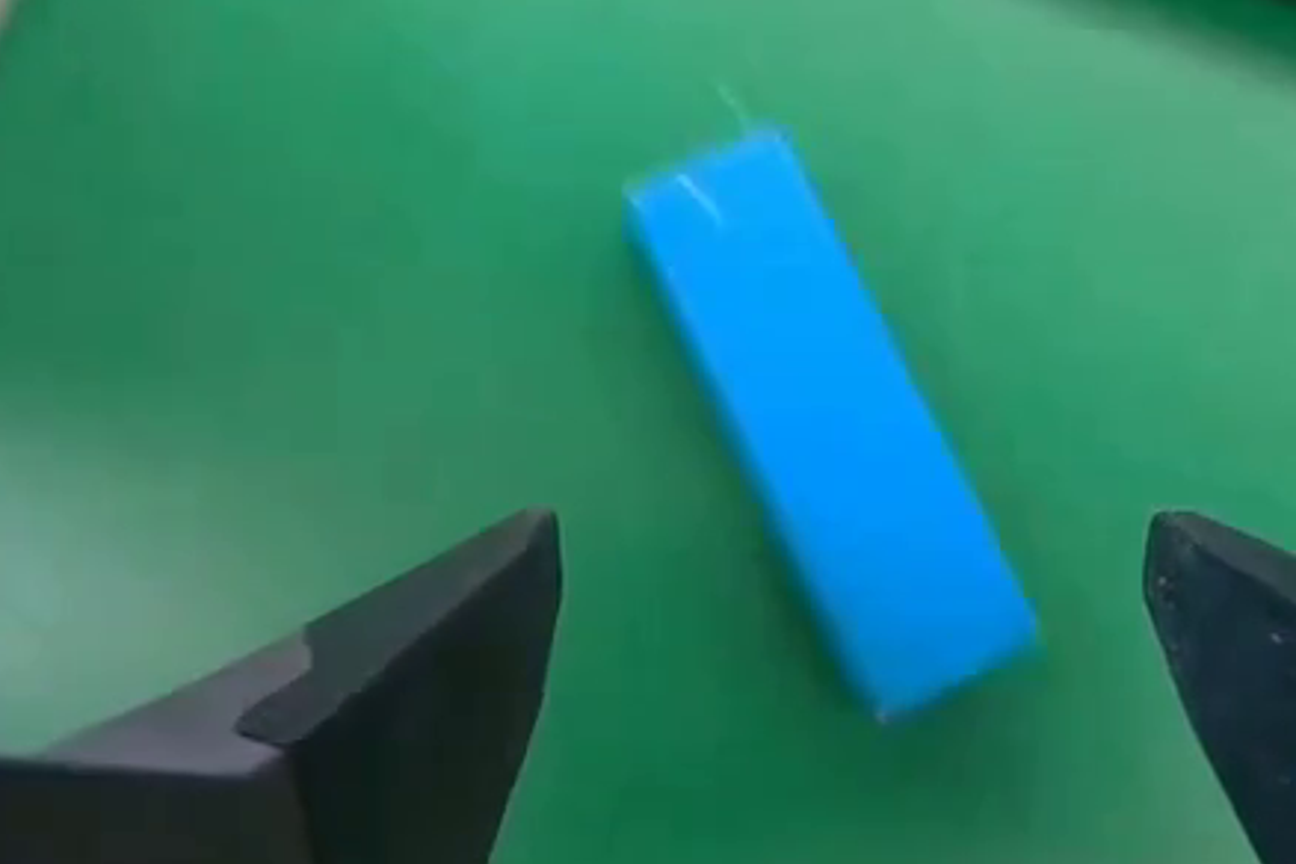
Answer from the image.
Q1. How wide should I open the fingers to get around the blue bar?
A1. 23 mm

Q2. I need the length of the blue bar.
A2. 72 mm

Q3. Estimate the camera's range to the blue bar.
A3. 115 mm

